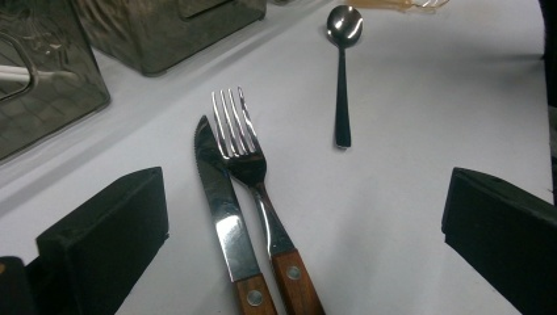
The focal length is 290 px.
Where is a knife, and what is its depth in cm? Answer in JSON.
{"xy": [256, 303], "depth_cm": 11.2}
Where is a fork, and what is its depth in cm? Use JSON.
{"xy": [241, 148], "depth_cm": 17.3}
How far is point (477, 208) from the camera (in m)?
0.069
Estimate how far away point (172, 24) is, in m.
0.199
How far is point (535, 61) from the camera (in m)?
0.295
